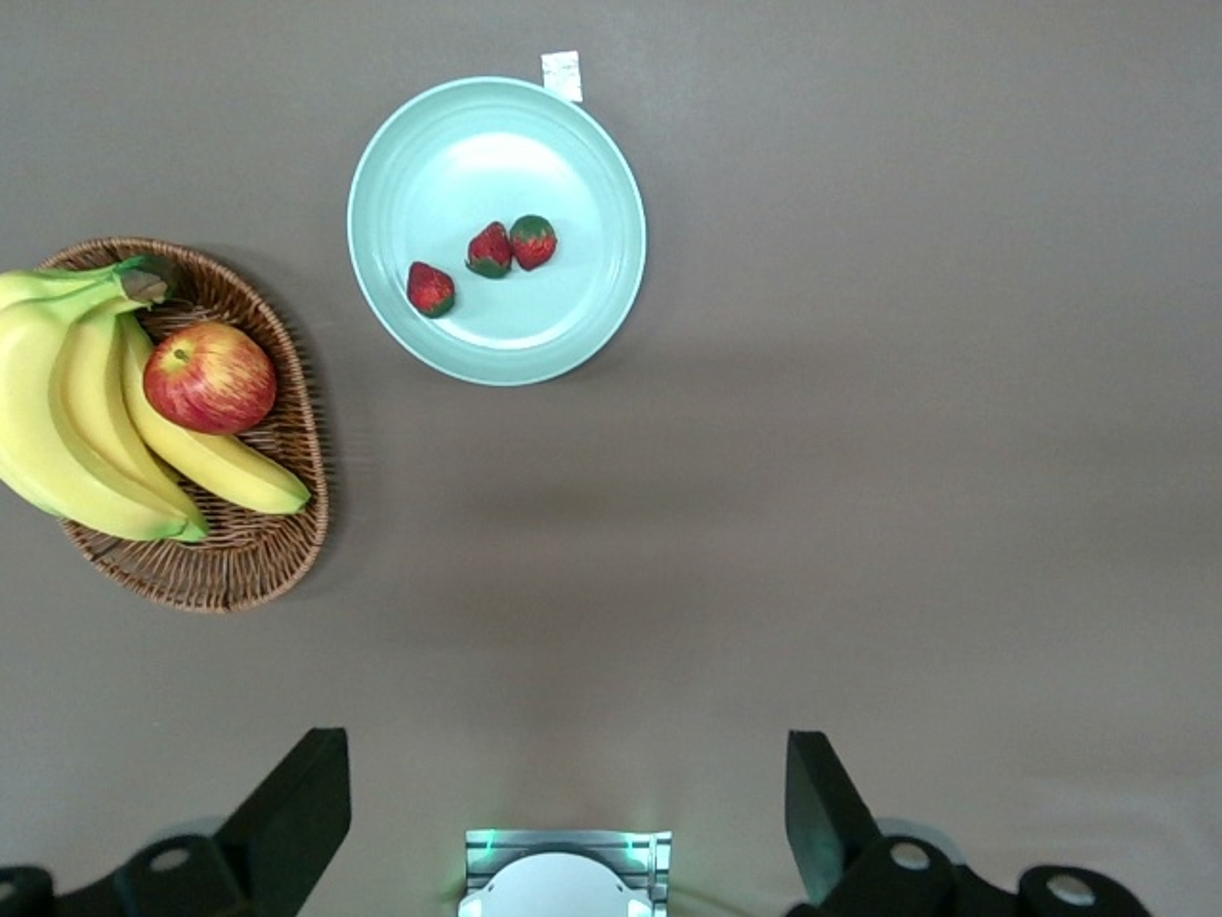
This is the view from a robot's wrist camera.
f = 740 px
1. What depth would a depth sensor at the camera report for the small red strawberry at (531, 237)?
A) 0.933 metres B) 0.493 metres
B)
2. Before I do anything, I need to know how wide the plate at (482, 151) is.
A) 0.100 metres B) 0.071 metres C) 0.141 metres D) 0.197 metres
D)
